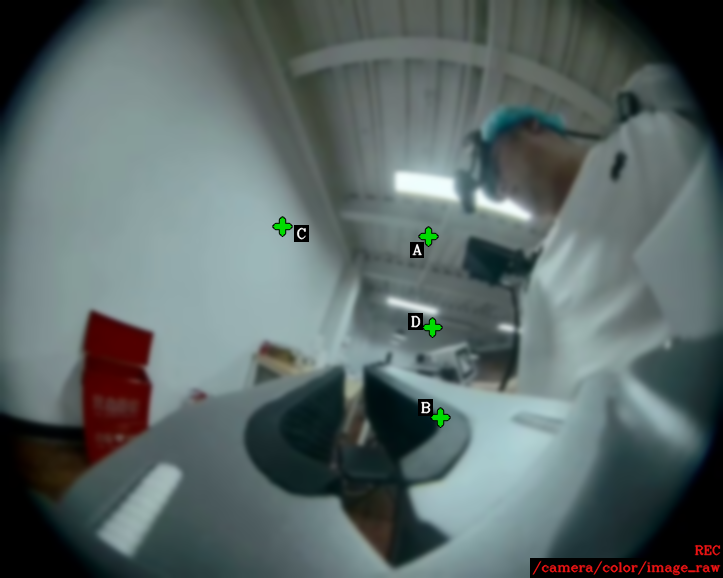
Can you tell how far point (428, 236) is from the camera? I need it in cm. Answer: ~151.6 centimetres
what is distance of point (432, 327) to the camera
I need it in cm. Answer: ~278.4 centimetres
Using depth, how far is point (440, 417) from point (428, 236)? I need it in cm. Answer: ~167.2 centimetres
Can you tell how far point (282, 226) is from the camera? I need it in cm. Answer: ~98.2 centimetres
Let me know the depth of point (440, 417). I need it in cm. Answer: ~4.9 centimetres
